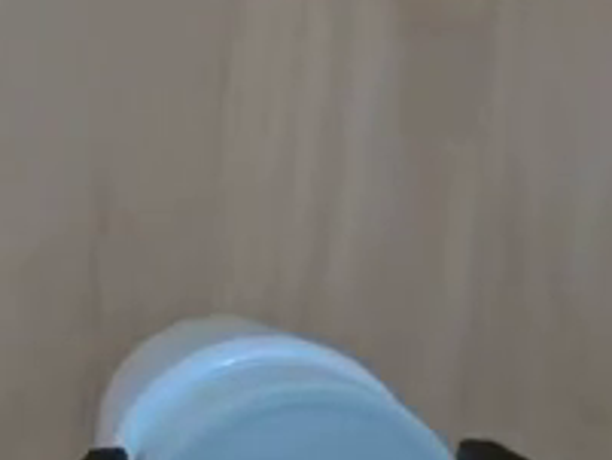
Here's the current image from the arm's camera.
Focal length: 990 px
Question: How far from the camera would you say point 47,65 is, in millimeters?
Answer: Roughly 172mm from the viewpoint.

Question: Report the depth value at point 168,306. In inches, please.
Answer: Roughly 6.8in.

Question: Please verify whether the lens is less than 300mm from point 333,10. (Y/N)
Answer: Y

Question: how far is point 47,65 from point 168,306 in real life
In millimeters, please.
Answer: It's about 47mm.

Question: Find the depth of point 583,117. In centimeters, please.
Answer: The depth is 19.2cm.

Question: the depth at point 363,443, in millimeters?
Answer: Roughly 99mm from the viewpoint.

